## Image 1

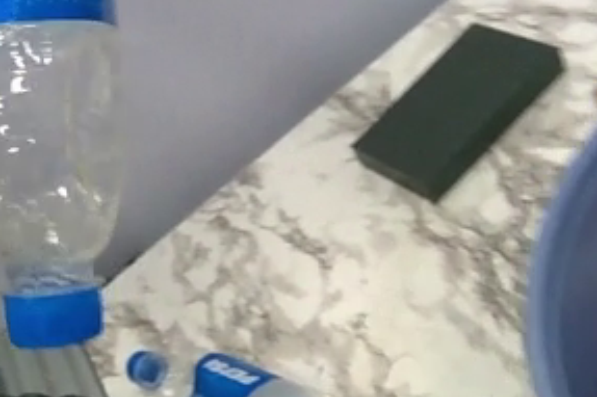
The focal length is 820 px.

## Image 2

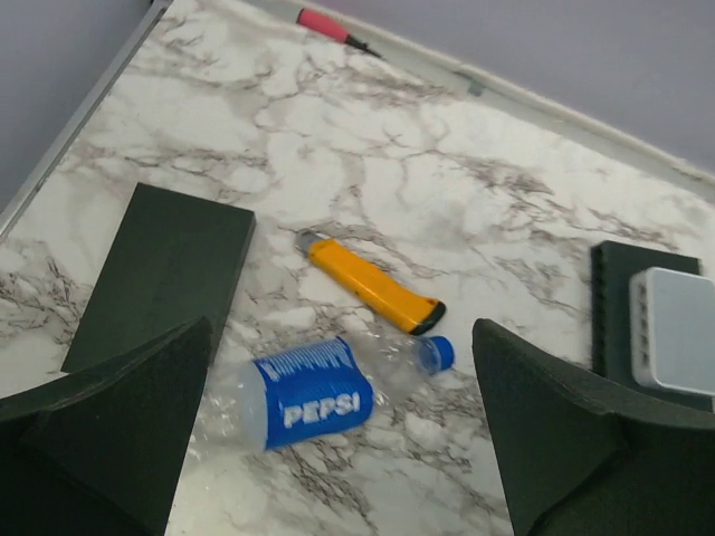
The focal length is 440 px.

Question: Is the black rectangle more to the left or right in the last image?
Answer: Left

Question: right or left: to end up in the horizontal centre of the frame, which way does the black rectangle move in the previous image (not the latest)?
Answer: Left

